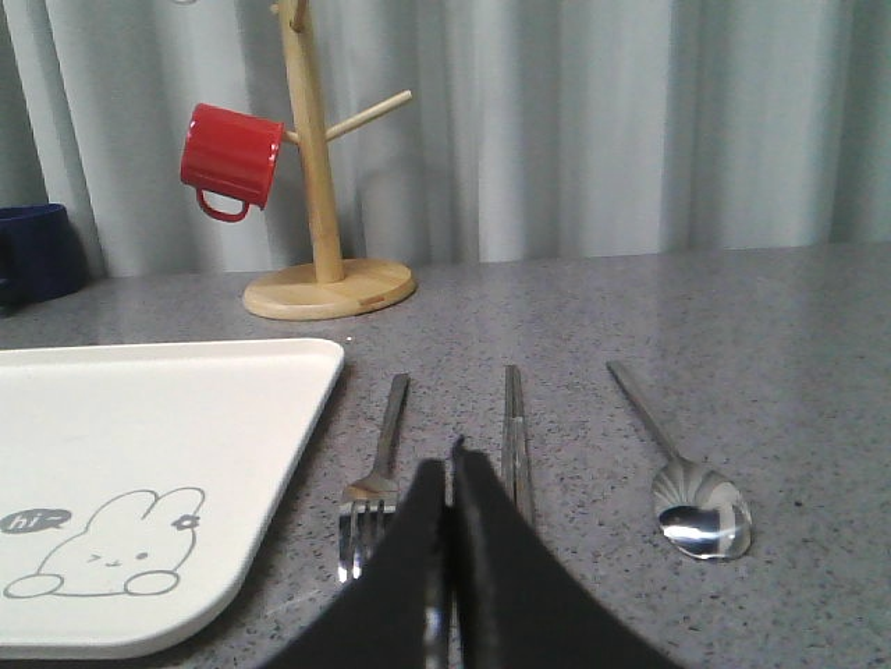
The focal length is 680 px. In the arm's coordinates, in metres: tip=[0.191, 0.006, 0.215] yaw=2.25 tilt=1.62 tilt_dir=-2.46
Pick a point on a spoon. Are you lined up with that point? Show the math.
Spoon: pixel (689, 488)
Spot straight below the gripper: below the image
Offset right in the image ≈ 0.092 m
Offset up in the image ≈ 0.157 m
Image right, in the arm's axes = (cos(yaw), sin(yaw)) = (cos(2.25), sin(2.25)) = (-0.628, 0.778)
Image up, in the arm's axes = (-sin(yaw), cos(yaw)) = (-0.778, -0.628)
Move = offset right × image right + offset up × image up = 0.092 × (-0.628, 0.778) + 0.157 × (-0.778, -0.628) = (-0.180, -0.027) m
Goal = tip + move = (0.191, 0.006) + (-0.180, -0.027) = (0.011, -0.021) m
Length of the move = √((-0.180)² + (-0.027)²) = 0.182 m
Lined up (within 0.02 m)? 0.182 ≥ 0.02, so no
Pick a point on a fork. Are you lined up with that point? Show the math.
Fork: pixel (372, 480)
Spot straight below the gripper: below the image
Offset right in the image ≈ -0.043 m
Offset up in the image ≈ 0.160 m
Image right, in the arm's axes = (cos(yaw), sin(yaw)) = (cos(2.25), sin(2.25)) = (-0.628, 0.778)
Image up, in the arm's axes = (-sin(yaw), cos(yaw)) = (-0.778, -0.628)
Move = offset right × image right + offset up × image up = -0.043 × (-0.628, 0.778) + 0.160 × (-0.778, -0.628) = (-0.097, -0.134) m
Goal = tip + move = (0.191, 0.006) + (-0.097, -0.134) = (0.094, -0.128) m
Length of the move = √((-0.097)² + (-0.134)²) = 0.165 m
Lined up (within 0.02 m)? 0.165 ≥ 0.02, so no
